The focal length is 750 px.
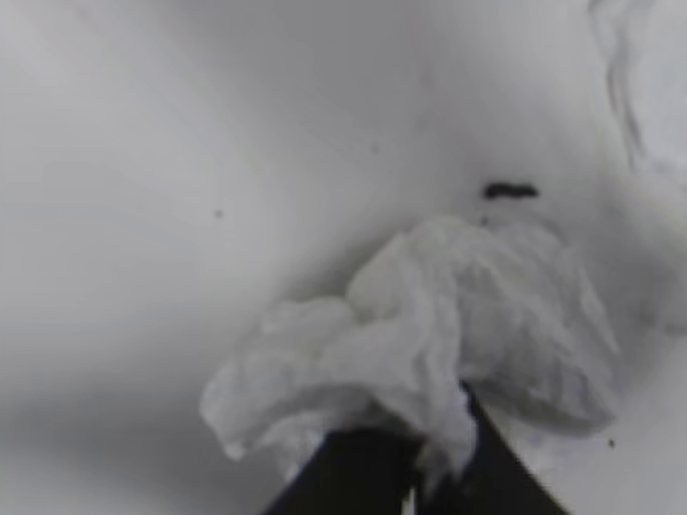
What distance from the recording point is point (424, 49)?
12.4 centimetres

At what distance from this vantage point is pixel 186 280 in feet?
0.431

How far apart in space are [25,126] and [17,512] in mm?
70

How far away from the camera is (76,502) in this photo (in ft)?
0.469

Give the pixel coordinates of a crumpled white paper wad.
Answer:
[424,330]

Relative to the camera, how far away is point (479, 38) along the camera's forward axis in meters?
0.123

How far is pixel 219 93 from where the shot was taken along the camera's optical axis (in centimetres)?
12.0

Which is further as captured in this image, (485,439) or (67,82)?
(67,82)

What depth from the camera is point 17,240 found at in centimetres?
12.1

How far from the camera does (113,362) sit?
0.134 metres

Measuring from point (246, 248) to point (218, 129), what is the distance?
0.072ft

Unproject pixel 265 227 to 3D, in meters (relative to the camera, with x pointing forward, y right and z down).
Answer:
(0.132, -0.014, -0.005)

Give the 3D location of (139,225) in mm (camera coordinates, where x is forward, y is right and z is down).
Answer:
(125, -33, -5)

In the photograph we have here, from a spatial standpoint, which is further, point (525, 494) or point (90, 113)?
point (90, 113)

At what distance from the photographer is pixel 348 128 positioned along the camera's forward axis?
0.128m

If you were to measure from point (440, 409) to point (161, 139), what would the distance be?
2.39 inches

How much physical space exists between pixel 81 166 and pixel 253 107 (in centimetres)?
2.8

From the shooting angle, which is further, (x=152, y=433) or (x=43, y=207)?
(x=152, y=433)
